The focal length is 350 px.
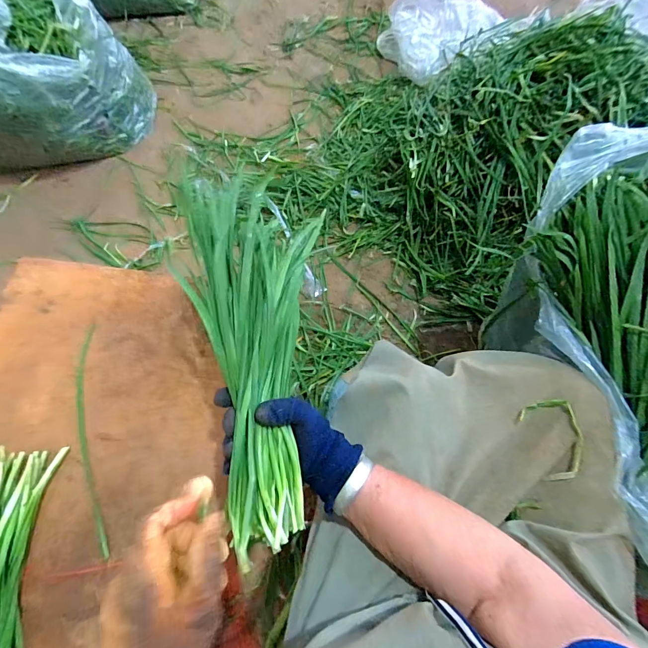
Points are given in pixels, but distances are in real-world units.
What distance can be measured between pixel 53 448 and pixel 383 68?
1.402 m

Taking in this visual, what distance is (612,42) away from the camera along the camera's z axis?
2.389ft

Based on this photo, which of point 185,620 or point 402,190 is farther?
point 402,190

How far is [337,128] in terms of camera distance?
3.600 ft

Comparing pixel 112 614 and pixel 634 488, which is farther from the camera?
pixel 634 488

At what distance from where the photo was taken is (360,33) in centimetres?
126.4

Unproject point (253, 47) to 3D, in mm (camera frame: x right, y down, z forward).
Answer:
(-255, -993, 1248)

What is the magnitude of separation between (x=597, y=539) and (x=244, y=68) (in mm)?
1508

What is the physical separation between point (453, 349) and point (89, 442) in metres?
0.745

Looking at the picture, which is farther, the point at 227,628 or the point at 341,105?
the point at 341,105

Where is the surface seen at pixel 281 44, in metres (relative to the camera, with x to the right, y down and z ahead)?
(-0.155, -1.019, 1.265)

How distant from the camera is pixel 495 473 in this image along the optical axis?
0.368m

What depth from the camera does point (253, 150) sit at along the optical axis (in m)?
1.062

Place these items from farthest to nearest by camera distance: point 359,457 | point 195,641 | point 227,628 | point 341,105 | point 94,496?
point 341,105, point 227,628, point 94,496, point 359,457, point 195,641

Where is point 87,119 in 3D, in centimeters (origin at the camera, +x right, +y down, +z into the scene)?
(-62.9, -54.4, 92.3)

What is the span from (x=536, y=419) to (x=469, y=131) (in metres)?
0.710

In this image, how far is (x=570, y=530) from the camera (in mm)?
342

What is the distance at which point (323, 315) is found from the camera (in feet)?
2.895

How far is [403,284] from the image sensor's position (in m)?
0.927

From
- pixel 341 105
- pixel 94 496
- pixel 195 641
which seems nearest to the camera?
pixel 195 641

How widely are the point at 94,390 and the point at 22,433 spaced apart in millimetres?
91

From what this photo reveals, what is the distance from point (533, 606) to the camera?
247mm

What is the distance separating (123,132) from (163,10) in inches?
24.65
